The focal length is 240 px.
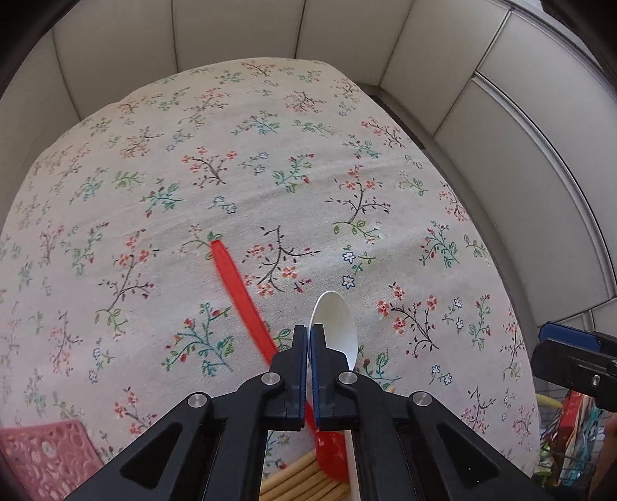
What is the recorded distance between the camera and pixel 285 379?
0.270ft

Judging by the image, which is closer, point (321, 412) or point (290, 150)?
point (321, 412)

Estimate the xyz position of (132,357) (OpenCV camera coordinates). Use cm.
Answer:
(-12.0, 5.8, 11.9)

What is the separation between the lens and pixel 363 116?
24.5 centimetres

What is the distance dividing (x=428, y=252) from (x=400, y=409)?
0.494 feet

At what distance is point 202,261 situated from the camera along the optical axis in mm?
155

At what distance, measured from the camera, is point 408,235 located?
0.187m

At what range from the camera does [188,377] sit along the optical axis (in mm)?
124

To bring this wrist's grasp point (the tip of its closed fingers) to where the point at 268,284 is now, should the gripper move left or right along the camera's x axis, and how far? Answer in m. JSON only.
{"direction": "left", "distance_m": 0.027}

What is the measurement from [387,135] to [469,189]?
0.616 meters

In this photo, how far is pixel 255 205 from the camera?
178 millimetres

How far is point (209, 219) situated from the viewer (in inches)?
6.59

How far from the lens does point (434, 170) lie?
23.4 cm

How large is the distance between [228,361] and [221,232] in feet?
0.298

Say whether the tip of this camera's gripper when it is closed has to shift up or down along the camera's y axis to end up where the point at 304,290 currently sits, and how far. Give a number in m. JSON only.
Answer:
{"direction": "up", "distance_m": 0.022}

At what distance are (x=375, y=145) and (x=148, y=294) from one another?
10.17 inches

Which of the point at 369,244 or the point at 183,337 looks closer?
the point at 183,337

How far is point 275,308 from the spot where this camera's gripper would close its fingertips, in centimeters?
3.1

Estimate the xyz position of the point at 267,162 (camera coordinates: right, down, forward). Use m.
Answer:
(-0.038, -0.097, 0.195)

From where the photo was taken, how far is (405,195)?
207 millimetres

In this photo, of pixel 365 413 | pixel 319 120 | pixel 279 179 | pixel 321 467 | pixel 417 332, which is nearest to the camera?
pixel 365 413

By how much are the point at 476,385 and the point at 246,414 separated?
7.66 inches

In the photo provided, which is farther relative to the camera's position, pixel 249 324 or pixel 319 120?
pixel 319 120

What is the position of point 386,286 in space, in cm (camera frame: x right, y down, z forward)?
(5.6, 1.1, 16.7)

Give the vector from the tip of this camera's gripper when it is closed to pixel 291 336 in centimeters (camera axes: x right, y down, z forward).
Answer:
(-1.1, 0.6, 1.5)

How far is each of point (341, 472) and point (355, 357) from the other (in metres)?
0.079

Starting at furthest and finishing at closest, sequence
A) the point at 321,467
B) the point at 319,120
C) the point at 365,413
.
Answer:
the point at 319,120 > the point at 321,467 > the point at 365,413
